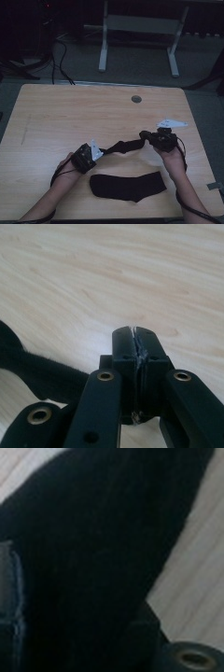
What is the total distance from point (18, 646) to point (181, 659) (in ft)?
0.084

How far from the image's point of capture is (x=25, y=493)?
121 mm

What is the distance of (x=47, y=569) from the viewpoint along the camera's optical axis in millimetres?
95

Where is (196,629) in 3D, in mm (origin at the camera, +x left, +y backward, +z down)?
(-19, -117, 16)

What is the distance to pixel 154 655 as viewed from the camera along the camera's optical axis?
79mm

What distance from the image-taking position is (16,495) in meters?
0.125

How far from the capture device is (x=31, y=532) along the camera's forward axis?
10.6 cm

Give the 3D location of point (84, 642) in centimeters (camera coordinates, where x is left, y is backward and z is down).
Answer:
(0.5, -8.0, 1.4)

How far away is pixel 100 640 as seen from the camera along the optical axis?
0.079 metres

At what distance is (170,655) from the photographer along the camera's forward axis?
0.078 m

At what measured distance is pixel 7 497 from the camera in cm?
13.0

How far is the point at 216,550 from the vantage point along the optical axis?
125 mm

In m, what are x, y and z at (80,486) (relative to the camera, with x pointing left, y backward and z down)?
(0.008, -0.109, -0.017)
